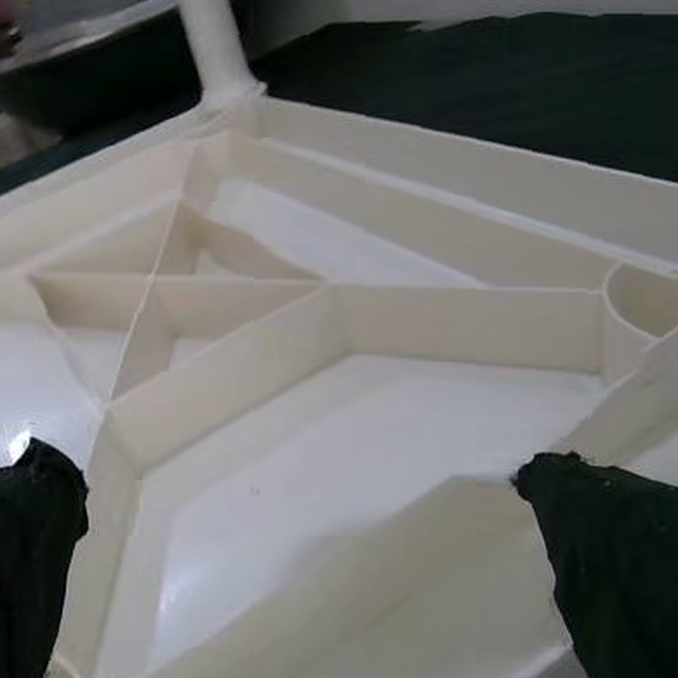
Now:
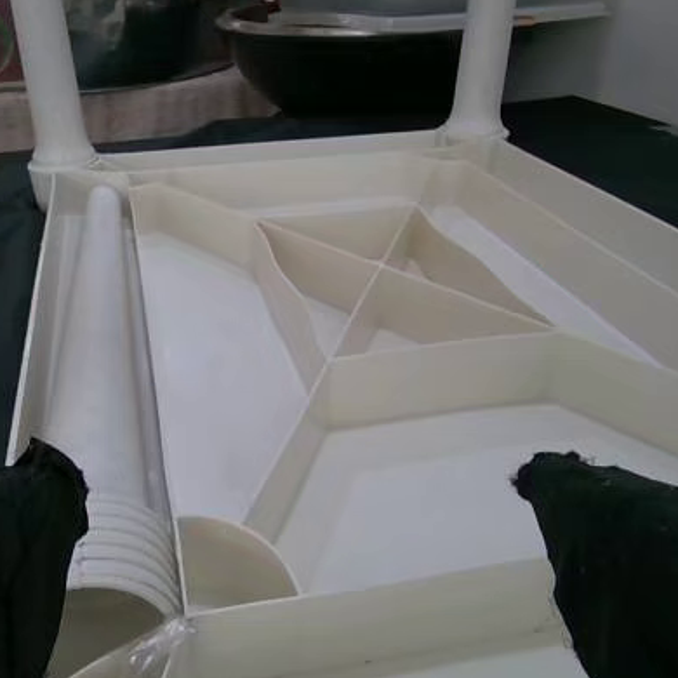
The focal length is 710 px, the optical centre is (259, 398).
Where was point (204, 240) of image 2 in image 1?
out of view
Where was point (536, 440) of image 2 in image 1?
[346, 401]
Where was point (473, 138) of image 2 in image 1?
[232, 103]
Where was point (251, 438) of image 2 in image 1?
hidden
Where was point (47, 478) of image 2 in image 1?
on the gripper
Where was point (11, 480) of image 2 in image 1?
on the gripper
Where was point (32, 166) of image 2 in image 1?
out of view
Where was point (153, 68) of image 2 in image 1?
out of view
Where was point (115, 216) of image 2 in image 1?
out of view
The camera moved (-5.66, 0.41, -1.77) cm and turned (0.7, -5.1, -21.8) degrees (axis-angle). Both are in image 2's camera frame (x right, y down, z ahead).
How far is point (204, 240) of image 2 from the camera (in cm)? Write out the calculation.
Match in image 1: out of view, so can't triangulate
Depth by eye ~ 44.1 cm
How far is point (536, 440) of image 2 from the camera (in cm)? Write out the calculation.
Match in image 1: (346, 401)
Lens distortion: small
Corrected for the turn = (346, 401) rotated by (-0.7, 5.1, 21.8) degrees = (400, 454)
Shift in x = 400 - 536 = -136 px
Pixels from centre = 400 - 259 = 141 px
Depth = (focal length * move right - pixels from centre * move ahead) / shift = (710 * (-5.66) - 141 * (-1.77)) / (-136) = (-4018.6 - (-249.57)) / (-136) = -3769.03 / (-136) = 27.7 cm
